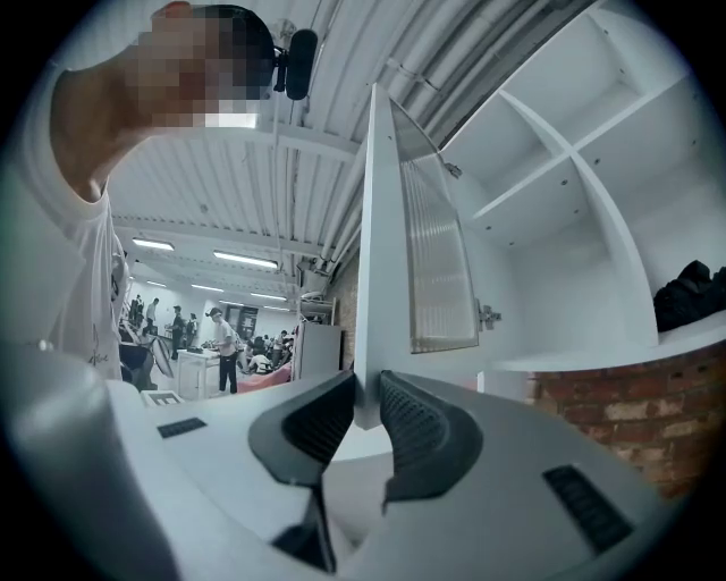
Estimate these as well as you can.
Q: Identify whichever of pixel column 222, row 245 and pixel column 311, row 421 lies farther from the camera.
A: It would be pixel column 222, row 245.
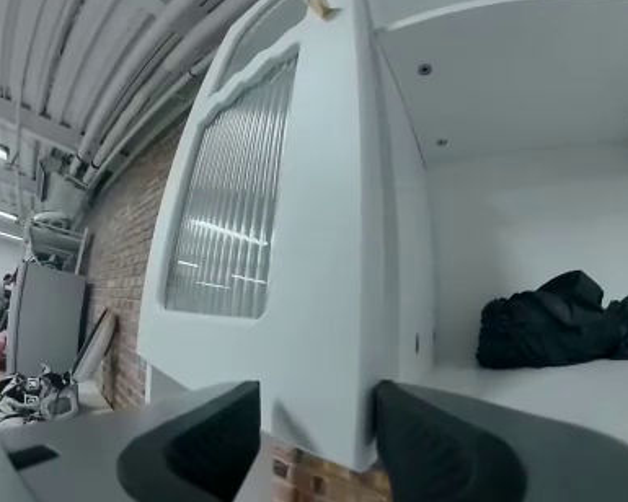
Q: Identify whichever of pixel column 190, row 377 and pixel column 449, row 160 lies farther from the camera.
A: It would be pixel column 449, row 160.
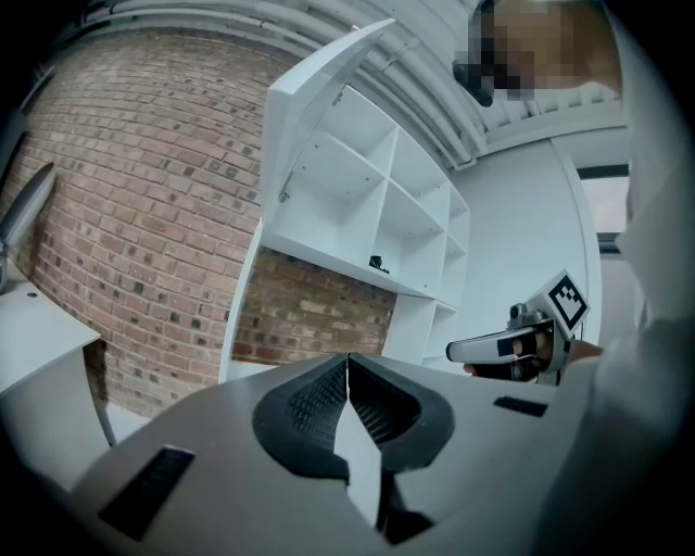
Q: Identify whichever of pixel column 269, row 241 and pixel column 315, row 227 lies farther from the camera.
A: It would be pixel column 315, row 227.
